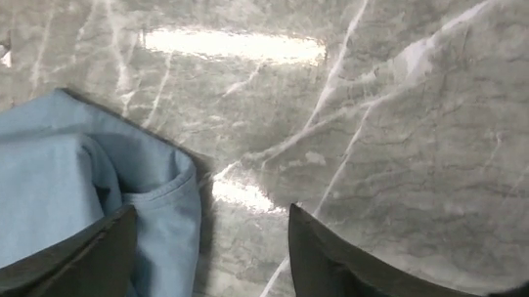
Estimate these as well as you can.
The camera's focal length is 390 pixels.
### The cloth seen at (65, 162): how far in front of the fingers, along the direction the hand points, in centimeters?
4.0

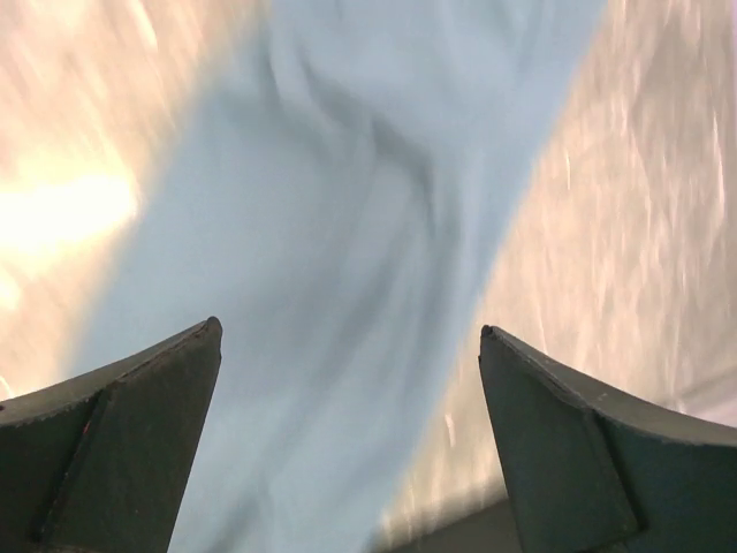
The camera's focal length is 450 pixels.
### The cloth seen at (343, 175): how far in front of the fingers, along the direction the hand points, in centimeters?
19.3

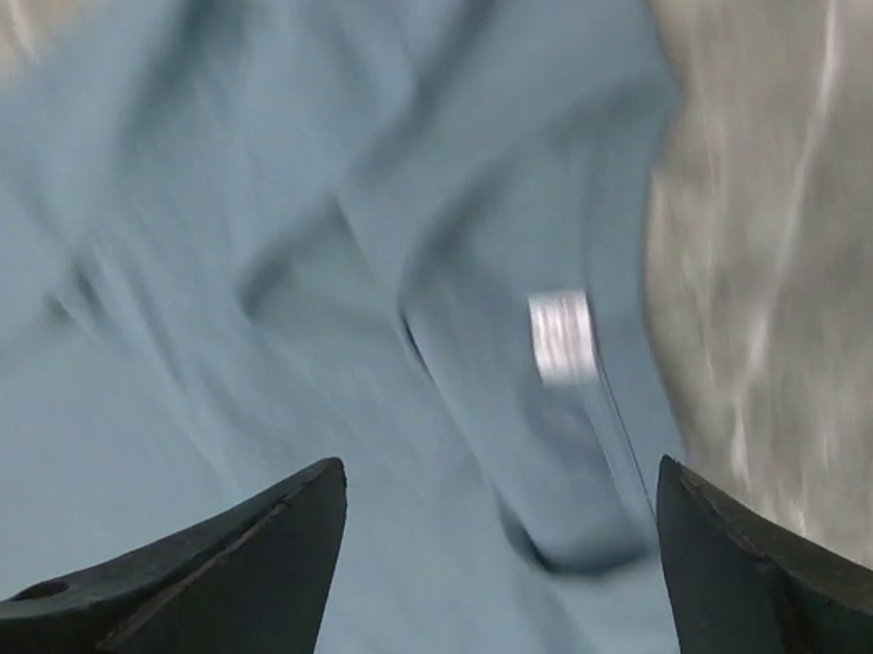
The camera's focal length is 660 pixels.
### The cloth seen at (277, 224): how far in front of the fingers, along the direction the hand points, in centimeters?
12.8

